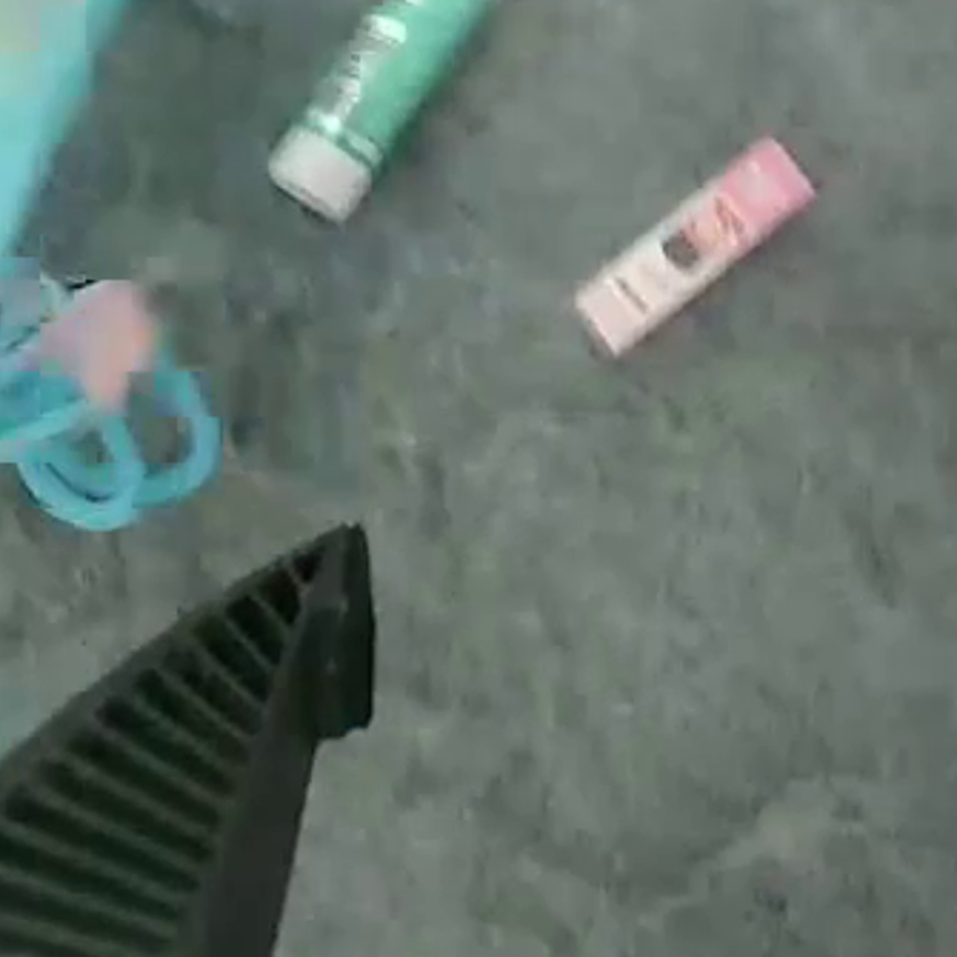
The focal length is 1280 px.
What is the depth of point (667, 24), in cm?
31.0
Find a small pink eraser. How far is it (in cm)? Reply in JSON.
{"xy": [732, 212], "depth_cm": 29.9}
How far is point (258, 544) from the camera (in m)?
0.292
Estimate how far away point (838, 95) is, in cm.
31.2
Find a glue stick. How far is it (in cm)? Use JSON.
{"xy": [409, 41], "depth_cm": 28.4}
